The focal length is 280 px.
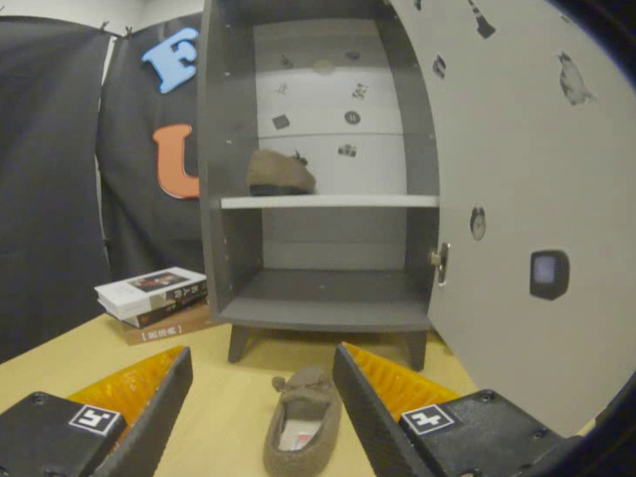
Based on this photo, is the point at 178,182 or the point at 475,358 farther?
the point at 178,182

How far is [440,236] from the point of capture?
0.384 meters

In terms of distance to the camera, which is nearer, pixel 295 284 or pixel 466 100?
pixel 466 100

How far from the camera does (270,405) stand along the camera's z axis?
14.01 inches

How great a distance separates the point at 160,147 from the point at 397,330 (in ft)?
3.074

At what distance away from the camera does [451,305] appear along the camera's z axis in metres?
0.338

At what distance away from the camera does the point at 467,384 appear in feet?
1.230

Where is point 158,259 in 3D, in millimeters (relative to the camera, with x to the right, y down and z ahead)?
(-554, 85, 867)

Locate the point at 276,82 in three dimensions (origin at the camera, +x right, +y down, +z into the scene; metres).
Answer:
(-0.083, -0.461, 0.612)

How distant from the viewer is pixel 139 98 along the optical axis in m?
0.800

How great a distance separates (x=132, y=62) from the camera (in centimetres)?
77.1

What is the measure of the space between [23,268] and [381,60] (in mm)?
1271

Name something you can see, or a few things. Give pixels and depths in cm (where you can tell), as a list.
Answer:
- desk (216, 446): 24.9 cm
- slipper (302, 435)

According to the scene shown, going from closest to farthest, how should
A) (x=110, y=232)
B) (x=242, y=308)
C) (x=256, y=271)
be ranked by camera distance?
(x=242, y=308), (x=256, y=271), (x=110, y=232)

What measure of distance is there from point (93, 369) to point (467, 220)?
0.686 metres

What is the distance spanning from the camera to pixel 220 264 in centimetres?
42.1

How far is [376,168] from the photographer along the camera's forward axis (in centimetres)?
63.2

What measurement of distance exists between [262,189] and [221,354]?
374 mm
